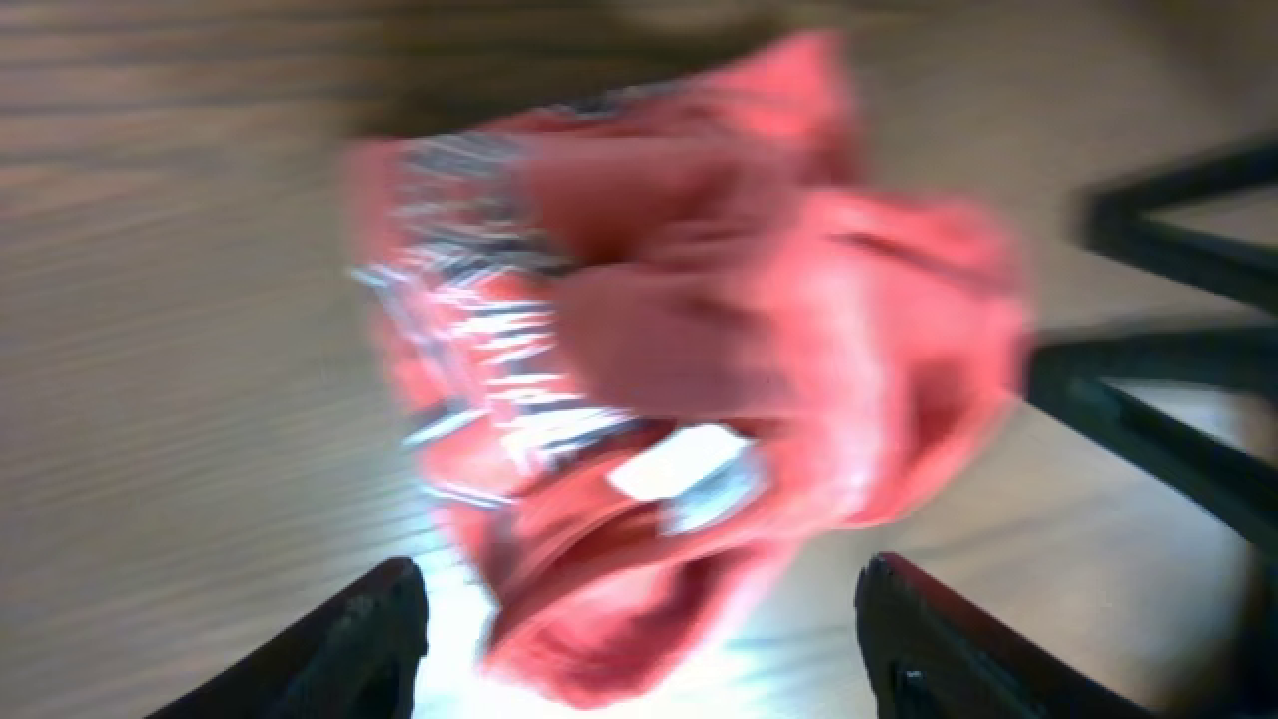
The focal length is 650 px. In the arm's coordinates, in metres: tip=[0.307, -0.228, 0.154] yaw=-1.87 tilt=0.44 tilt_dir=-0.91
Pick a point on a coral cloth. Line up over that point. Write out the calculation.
Coral cloth: pixel (751, 316)
Spot straight below the gripper: (547, 435)
Offset right in the picture ≈ 0.043 m
Offset up in the picture ≈ 0.038 m
Picture right, in the arm's axes = (cos(yaw), sin(yaw)) = (cos(-1.87), sin(-1.87)) = (-0.295, -0.956)
Picture up, in the arm's axes = (-sin(yaw), cos(yaw)) = (0.956, -0.295)
Move = offset right × picture right + offset up × picture up = 0.043 × (-0.295, -0.956) + 0.038 × (0.956, -0.295) = (0.024, -0.052) m
Target = tip + move = (0.307, -0.228) + (0.024, -0.052) = (0.331, -0.280) m
Distance to move = √(0.024² + (-0.052)²) = 0.057 m
Lined up before the move (within 0.02 m)? 0.057 ≥ 0.02, so no
